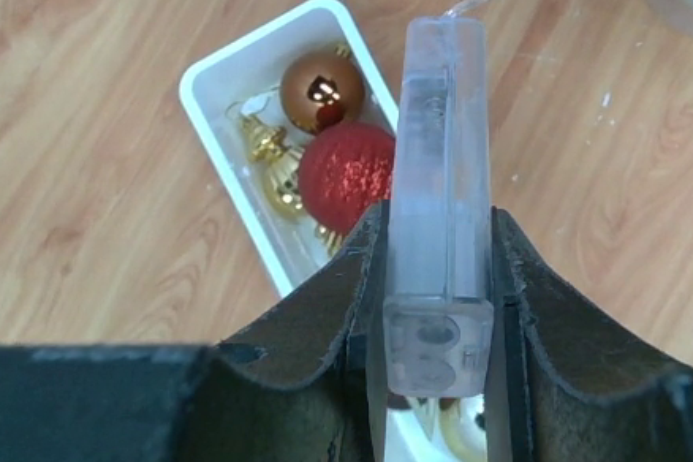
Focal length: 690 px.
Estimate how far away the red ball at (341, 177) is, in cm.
33.9
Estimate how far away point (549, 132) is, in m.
0.402
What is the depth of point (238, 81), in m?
0.380
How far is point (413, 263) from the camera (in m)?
0.113
